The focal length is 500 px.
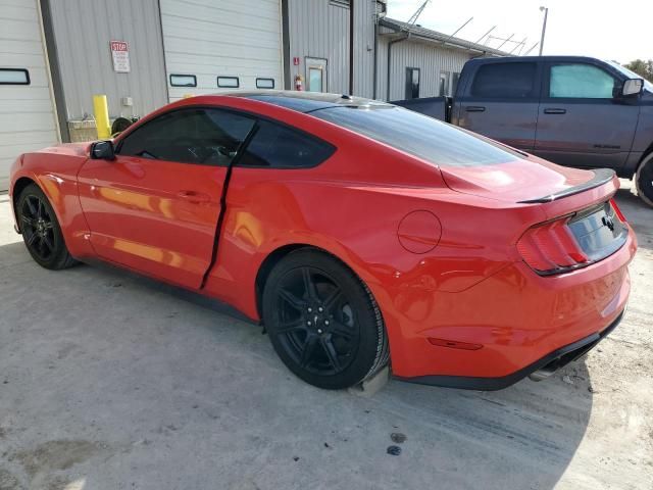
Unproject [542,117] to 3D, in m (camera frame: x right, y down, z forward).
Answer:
(2.96, -1.74, 6.80)

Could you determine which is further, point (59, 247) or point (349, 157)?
point (59, 247)

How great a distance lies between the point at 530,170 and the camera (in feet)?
8.36

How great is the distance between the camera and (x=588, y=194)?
2.17 metres

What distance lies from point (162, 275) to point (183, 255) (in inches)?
11.7

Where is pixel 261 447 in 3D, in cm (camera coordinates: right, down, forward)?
(-28, 87, 213)

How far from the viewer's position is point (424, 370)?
215cm

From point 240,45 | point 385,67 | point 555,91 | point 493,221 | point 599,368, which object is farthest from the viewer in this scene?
point 385,67

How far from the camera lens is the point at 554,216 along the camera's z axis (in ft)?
6.37

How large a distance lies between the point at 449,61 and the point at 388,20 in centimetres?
618

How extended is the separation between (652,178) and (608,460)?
5563 mm

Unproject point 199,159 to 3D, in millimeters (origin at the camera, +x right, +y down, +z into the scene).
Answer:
(-747, -501, 2914)

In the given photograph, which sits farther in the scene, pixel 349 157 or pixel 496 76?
pixel 496 76

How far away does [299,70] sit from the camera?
41.5 ft

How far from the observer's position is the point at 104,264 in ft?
12.0

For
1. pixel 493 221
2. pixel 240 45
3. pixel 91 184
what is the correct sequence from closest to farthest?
pixel 493 221
pixel 91 184
pixel 240 45

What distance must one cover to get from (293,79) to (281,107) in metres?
10.4

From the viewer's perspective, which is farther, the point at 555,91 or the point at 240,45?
the point at 240,45

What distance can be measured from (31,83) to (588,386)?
28.1 ft

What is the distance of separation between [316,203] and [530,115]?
563 cm

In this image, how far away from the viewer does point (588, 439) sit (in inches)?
86.4

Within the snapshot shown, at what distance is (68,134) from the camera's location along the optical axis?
8297mm

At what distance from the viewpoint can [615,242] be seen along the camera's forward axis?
2.34m
